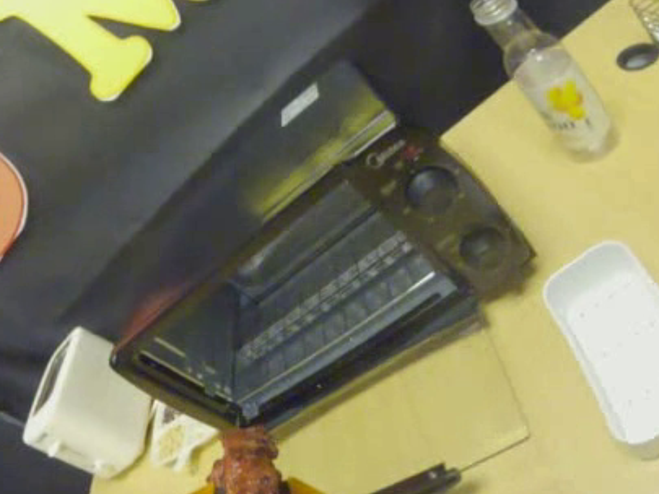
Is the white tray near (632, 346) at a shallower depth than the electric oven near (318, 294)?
yes
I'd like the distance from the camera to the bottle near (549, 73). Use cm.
Roughly 40.9 centimetres from the viewpoint.
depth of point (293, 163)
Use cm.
Point (293, 163) sits about 41.8 centimetres away.
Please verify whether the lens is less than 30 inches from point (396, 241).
yes
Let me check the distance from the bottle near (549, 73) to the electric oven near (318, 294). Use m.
About 0.351 metres, straight-line.
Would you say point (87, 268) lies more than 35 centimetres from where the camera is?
yes
